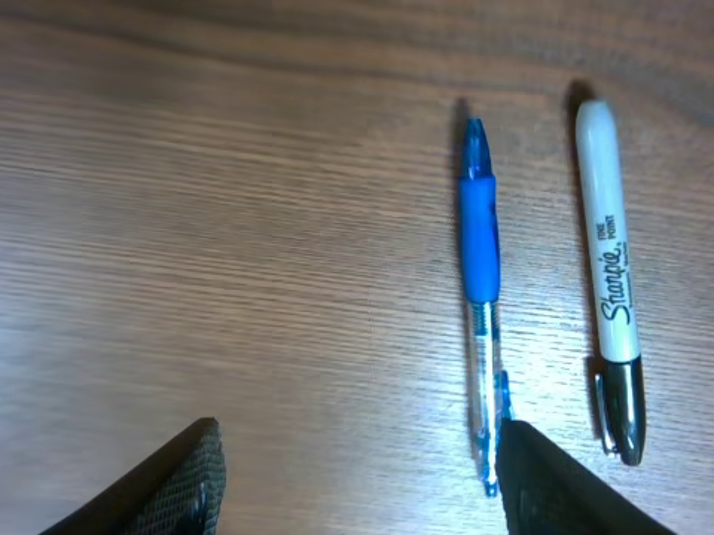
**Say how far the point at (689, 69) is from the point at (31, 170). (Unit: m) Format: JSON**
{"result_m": 0.202}

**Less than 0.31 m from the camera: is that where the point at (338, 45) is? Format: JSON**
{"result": true}

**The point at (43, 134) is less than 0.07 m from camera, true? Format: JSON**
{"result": false}

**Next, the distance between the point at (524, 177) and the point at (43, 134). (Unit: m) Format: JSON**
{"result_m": 0.150}

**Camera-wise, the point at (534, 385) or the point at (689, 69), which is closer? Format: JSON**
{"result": "point at (689, 69)"}

